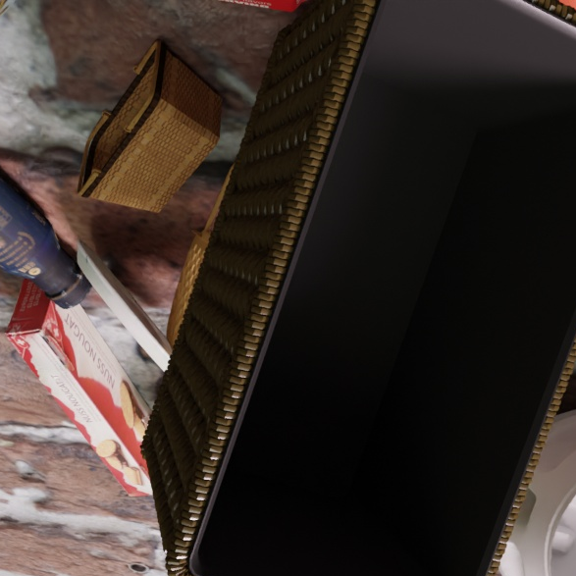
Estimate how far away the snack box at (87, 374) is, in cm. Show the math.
Edges: (14, 307), (151, 493)
Physical size ≈ 22.7 cm
Size in pixels = sqrt((151 - 14)^2 + (493 - 307)^2) = 231 px
Focal length ≈ 900 px
Distance from the camera = focal length * physical size / size in pixels = 900 * 22.7 / 231 = 88.4 cm
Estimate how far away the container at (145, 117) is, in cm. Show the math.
Edges: (181, 59), (84, 197)
Physical size ≈ 12.0 cm
Size in pixels = sqrt((181 - 84)^2 + (197 - 59)^2) = 169 px
Distance from the camera = focal length * physical size / size in pixels = 900 * 12.0 / 169 = 63.9 cm
